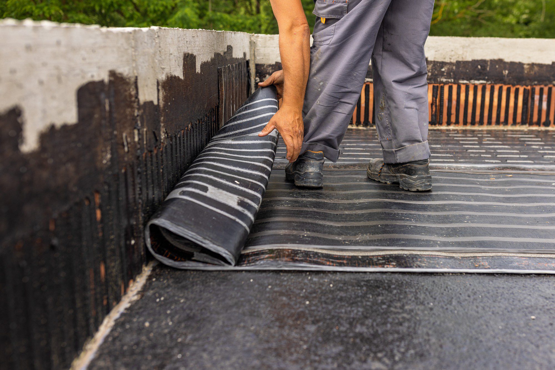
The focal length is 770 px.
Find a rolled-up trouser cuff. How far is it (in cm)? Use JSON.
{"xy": [406, 153], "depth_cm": 323.0}
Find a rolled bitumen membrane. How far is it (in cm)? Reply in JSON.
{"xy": [218, 192], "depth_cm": 265.4}
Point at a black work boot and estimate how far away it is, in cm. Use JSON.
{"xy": [401, 174], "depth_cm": 325.4}
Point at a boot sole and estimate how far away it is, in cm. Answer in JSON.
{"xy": [404, 180], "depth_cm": 322.9}
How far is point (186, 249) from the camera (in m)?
2.51
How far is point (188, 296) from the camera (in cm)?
234.3
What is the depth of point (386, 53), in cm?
324.7
